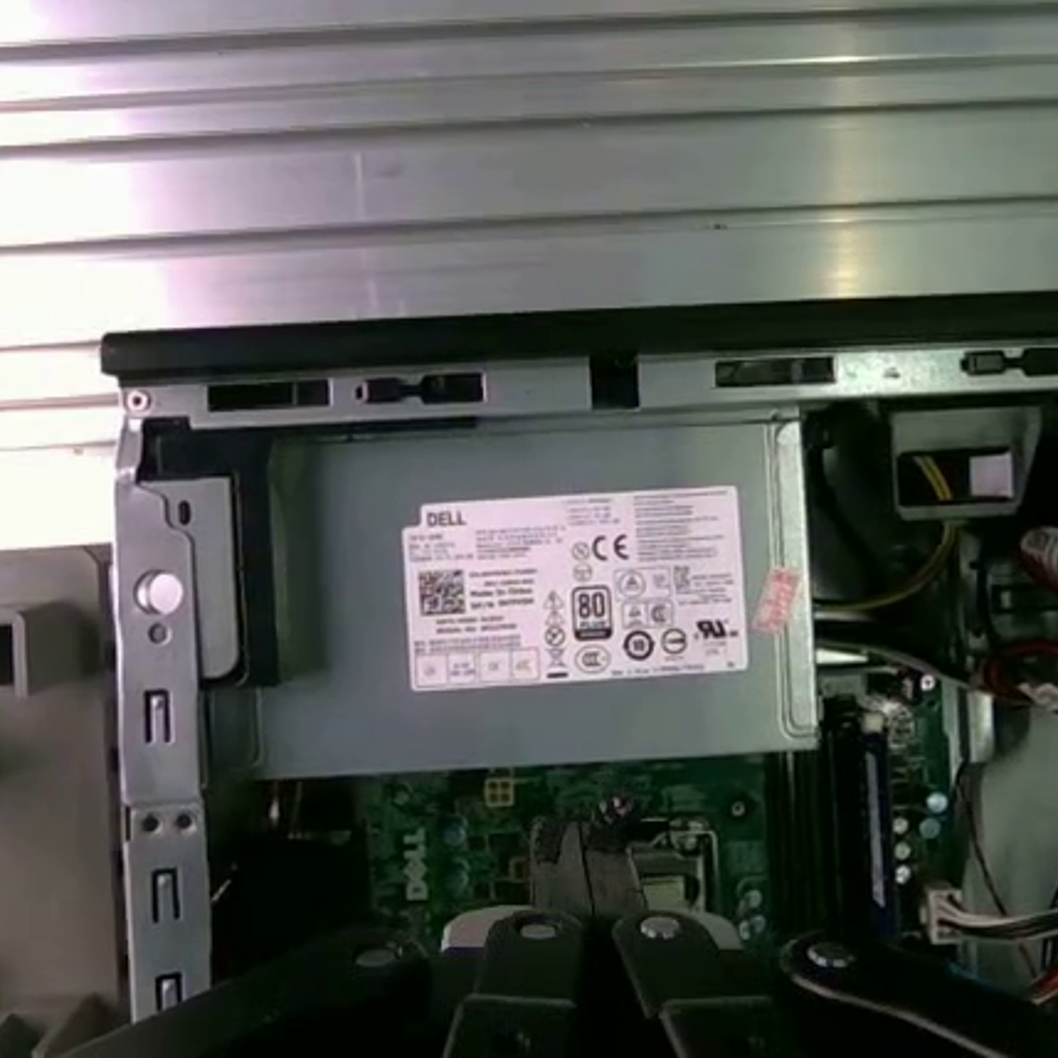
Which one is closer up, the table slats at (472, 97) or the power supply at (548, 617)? The power supply is closer.
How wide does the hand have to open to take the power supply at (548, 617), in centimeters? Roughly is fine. 8 centimeters
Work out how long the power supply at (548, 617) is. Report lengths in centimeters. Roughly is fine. Probably 11 centimeters.
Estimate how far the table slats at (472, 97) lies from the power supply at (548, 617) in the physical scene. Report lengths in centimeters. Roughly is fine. It's about 25 centimeters.
